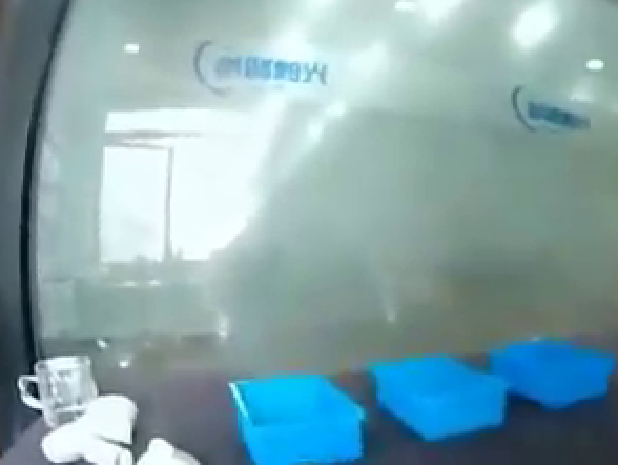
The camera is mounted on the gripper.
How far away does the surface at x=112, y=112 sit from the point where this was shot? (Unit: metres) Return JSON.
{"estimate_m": 0.699}
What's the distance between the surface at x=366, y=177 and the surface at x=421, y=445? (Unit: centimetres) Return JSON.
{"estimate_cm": 48.3}
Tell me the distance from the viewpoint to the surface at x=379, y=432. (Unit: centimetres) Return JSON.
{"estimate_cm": 48.2}
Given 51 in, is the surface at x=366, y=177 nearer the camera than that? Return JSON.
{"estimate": true}
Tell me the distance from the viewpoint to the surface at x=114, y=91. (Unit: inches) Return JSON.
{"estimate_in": 27.5}
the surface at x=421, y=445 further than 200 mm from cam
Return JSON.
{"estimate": true}
